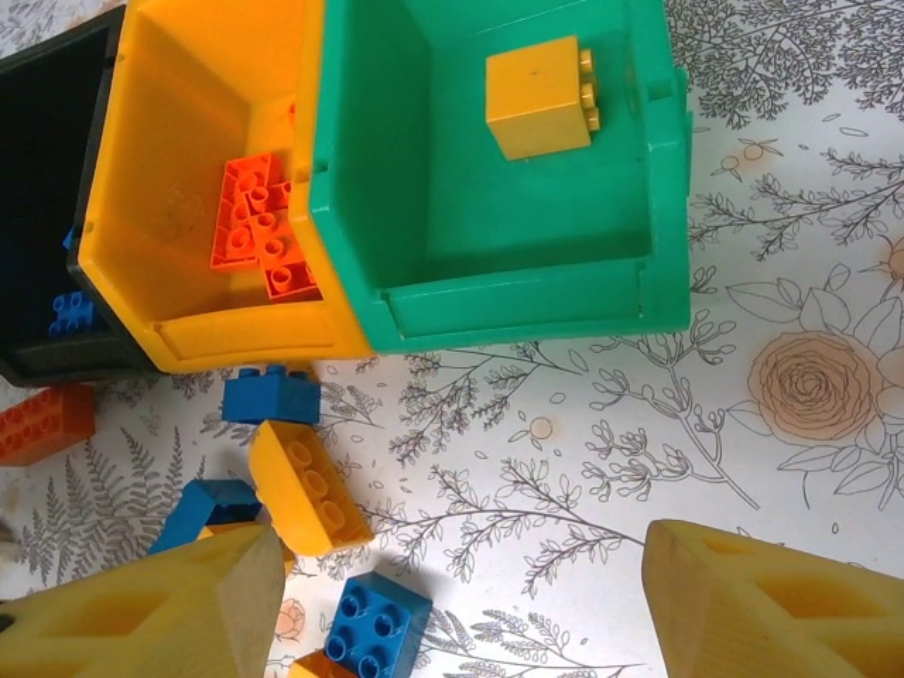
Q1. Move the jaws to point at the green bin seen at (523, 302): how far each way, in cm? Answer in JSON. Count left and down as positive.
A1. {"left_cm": -2.3, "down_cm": 0.0}

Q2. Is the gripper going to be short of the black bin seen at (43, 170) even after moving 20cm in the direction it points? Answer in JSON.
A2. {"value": true}

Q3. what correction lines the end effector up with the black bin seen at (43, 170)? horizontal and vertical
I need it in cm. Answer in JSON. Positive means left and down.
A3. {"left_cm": 25.2, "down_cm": -2.4}

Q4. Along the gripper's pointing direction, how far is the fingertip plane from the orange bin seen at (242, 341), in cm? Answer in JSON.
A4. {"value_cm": 15.3}

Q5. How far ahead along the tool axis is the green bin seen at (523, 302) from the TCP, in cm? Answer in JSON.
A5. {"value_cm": 11.3}

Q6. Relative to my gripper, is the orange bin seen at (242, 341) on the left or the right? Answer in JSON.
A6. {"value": "left"}

